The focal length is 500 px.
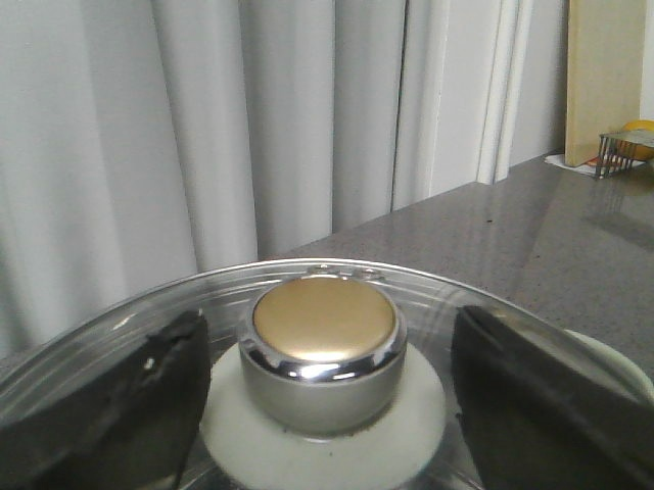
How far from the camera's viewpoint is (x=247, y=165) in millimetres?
524

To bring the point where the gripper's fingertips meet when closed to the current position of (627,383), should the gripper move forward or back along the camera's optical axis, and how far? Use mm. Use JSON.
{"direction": "forward", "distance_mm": 94}

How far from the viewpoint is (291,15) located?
51.5 cm

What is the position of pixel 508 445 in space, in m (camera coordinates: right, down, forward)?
(0.031, 0.038, 0.086)

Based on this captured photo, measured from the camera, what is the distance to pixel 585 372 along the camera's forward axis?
21.2 cm

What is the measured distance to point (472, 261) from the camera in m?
0.581

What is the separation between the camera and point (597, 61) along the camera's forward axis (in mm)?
879

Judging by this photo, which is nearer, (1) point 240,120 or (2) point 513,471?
(2) point 513,471

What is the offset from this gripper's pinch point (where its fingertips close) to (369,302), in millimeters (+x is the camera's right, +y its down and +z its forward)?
(12, -12, 20)

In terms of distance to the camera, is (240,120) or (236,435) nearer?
(236,435)

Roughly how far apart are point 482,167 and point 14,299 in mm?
667

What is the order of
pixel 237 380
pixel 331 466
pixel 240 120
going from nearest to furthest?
pixel 331 466
pixel 237 380
pixel 240 120

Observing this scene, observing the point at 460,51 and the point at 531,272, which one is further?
the point at 460,51

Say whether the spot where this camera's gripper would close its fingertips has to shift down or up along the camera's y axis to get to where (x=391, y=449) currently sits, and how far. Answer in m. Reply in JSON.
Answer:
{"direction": "down", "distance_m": 0.019}

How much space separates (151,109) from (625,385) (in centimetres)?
38.3

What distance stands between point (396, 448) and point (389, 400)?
0.012m

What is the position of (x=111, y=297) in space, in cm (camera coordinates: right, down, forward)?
(-20.1, 6.8, 47.3)

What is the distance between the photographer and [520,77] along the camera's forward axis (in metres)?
0.766

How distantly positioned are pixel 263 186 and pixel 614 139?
628 millimetres

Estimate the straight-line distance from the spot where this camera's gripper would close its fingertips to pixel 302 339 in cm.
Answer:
1.0

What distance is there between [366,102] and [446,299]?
42.6 cm

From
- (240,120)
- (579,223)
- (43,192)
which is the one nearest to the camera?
(43,192)

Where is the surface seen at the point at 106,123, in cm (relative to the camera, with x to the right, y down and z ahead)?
(-17.5, -8.1, 40.2)

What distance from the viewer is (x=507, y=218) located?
693 millimetres

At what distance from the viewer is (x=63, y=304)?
45.2 centimetres

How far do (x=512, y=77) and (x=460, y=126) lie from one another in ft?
0.358

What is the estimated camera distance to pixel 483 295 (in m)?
0.241
